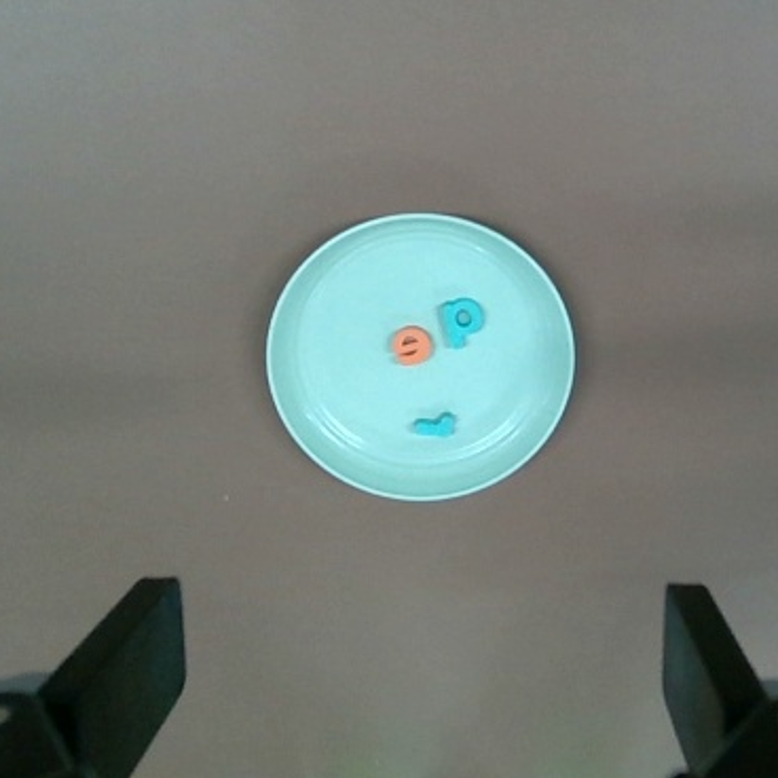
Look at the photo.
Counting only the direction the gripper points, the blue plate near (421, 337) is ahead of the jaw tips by 0.382 meters.
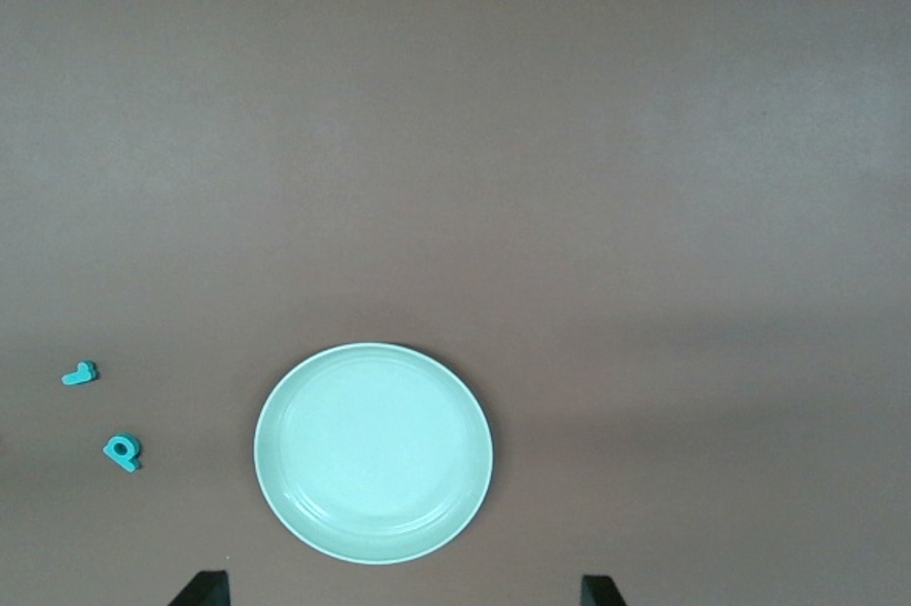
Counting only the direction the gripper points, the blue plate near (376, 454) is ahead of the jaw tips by 0.350 meters.
